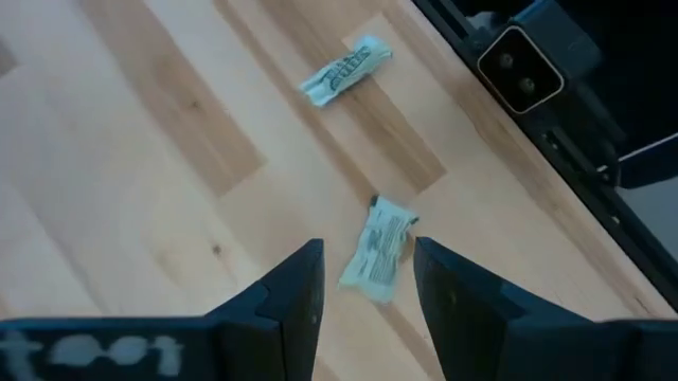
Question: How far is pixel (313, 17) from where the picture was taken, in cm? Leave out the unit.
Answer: 22.6

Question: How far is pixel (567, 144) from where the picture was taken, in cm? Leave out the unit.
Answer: 21.4

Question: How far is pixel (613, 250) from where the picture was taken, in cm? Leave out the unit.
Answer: 20.9

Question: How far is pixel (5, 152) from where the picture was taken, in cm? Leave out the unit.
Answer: 21.5

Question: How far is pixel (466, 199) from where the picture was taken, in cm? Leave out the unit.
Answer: 21.2

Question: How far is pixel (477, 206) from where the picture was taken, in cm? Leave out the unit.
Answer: 21.2

